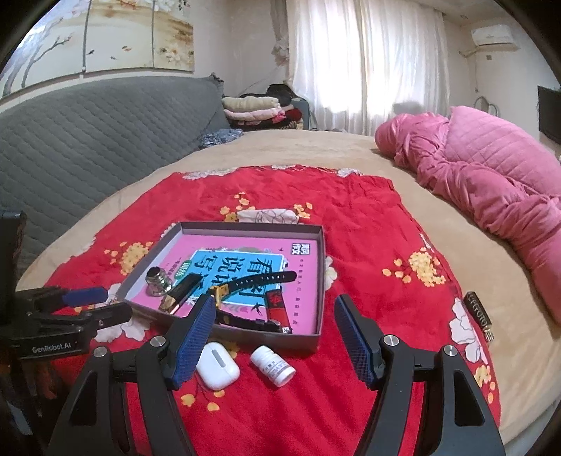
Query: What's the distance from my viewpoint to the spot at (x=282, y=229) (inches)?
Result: 15.9 inches from the camera.
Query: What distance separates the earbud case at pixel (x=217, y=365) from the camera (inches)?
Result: I'd say 8.1 inches.
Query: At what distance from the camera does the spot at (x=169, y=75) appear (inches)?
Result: Depth: 45.7 inches.
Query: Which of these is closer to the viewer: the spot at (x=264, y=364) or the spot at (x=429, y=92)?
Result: Going with the spot at (x=264, y=364).
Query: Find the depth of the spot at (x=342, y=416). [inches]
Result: Roughly 6.1 inches.
